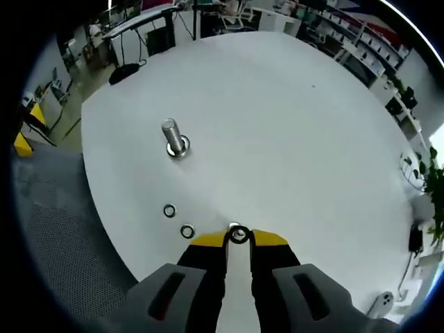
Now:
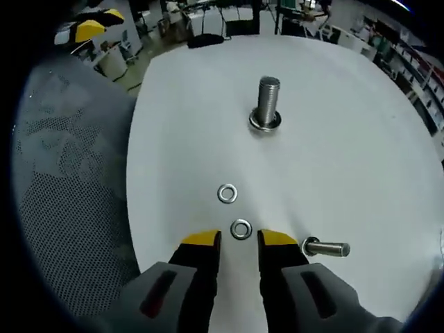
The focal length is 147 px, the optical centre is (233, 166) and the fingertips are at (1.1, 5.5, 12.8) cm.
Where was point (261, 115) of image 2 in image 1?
[173, 146]
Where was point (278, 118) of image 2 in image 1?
[187, 141]
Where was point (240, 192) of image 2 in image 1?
[177, 207]
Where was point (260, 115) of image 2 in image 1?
[173, 146]
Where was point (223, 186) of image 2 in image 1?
[166, 206]
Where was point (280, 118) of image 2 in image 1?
[189, 141]
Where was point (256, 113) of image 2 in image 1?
[170, 145]
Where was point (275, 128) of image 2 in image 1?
[188, 150]
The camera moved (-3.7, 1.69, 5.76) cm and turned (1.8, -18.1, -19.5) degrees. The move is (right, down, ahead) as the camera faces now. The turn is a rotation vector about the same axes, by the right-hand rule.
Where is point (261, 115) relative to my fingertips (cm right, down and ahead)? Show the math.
In image 1: (173, 146)
Lens distortion: too large to triangulate
Depth by eye: about 14.6 cm
Right of the camera: about 2.9 cm
Down from the camera: about -5.3 cm
Offset = (right, down, depth) - fingertips = (2.9, -5.3, 14.6) - (1.1, 5.5, 12.8) = (1.8, -10.8, 1.8) cm
Between the fingers? no
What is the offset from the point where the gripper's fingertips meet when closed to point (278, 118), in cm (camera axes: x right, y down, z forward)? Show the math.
In image 1: (187, 141)
Lens distortion: too large to triangulate
Depth by eye: about 15.4 cm
Right of the camera: about 5.0 cm
Down from the camera: about -5.4 cm
Offset = (right, down, depth) - fingertips = (5.0, -5.4, 15.4) - (1.1, 5.5, 12.8) = (3.9, -10.9, 2.6) cm
Between the fingers? no
